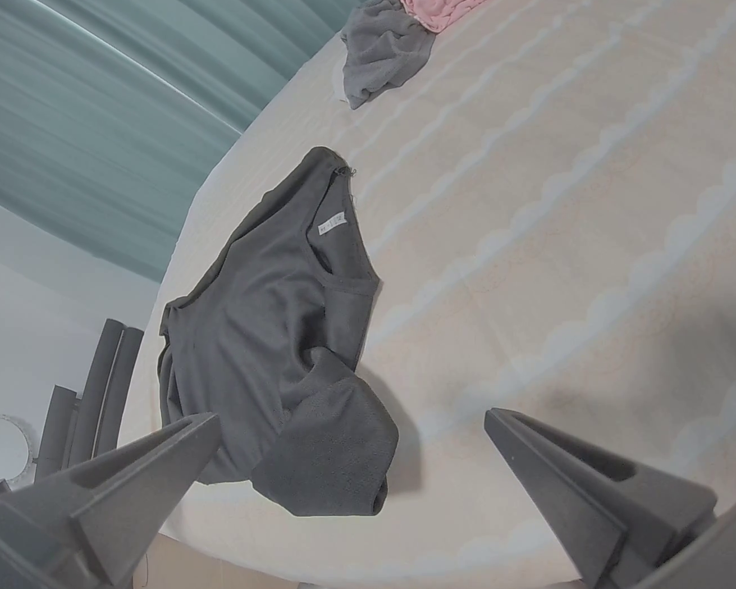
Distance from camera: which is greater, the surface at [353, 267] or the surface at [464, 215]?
The surface at [353, 267].
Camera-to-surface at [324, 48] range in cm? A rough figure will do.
89 centimetres.
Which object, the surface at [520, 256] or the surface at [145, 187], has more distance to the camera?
The surface at [145, 187].
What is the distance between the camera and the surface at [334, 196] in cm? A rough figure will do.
32 centimetres.
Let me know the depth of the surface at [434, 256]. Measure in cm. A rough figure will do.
21 centimetres.
